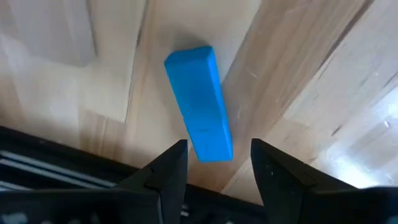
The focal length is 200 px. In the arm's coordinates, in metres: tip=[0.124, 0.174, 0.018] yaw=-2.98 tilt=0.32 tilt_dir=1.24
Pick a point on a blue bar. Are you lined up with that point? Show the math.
Blue bar: at (199, 102)
Where the gripper would land: (224, 126)
Error right in the picture ≈ -0.016 m
Error up in the picture ≈ 0.017 m
Picture right, in the arm's axes = (cos(yaw), sin(yaw)) = (cos(-2.98), sin(-2.98)) = (-0.987, -0.161)
Picture up, in the arm's axes = (-sin(yaw), cos(yaw)) = (0.161, -0.987)
Move = error right × picture right + error up × picture up = -0.016 × (-0.987, -0.161) + 0.017 × (0.161, -0.987) = (0.019, -0.014) m
Target = tip + move = (0.124, 0.174) + (0.019, -0.014) = (0.143, 0.160) m
Length of the move = √(0.019² + (-0.014)²) = 0.024 m
Lined up (within 0.02 m)? 0.024 ≥ 0.02, so no
